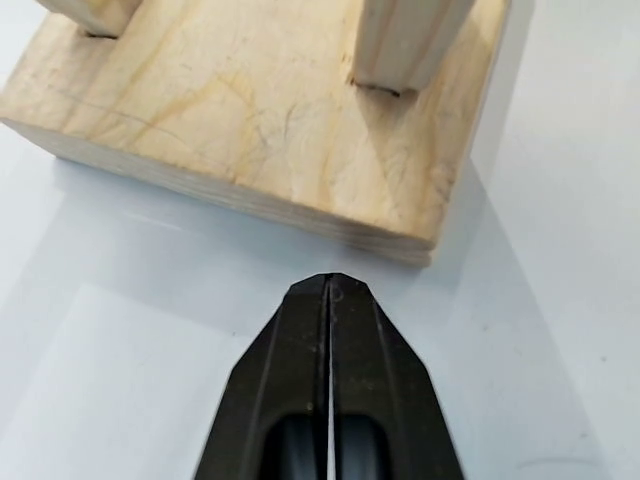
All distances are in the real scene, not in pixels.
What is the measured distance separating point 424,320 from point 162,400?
82mm

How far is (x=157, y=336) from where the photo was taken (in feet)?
0.316

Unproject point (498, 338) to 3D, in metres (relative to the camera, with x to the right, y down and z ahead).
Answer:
(0.048, 0.021, 0.085)

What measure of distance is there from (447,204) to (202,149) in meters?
0.069

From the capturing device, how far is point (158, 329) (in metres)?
0.097

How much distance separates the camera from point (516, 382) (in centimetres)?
8.2

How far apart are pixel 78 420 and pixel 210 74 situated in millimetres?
112

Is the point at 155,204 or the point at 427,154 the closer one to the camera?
the point at 427,154

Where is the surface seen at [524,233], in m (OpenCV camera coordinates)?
(0.060, -0.009, 0.091)

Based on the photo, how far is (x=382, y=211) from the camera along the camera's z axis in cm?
7.7

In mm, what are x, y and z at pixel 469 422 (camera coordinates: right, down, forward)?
(38, 43, 81)

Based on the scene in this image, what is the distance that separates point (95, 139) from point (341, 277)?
0.085 m

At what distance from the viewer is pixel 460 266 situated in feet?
0.300

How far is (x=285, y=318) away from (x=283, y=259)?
3.2 centimetres

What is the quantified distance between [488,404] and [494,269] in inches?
1.48

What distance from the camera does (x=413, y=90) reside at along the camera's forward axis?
0.262ft

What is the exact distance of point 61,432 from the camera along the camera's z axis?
92 mm

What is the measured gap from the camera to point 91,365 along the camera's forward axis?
0.318 feet

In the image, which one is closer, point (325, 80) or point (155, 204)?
point (325, 80)

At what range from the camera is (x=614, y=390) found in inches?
3.13
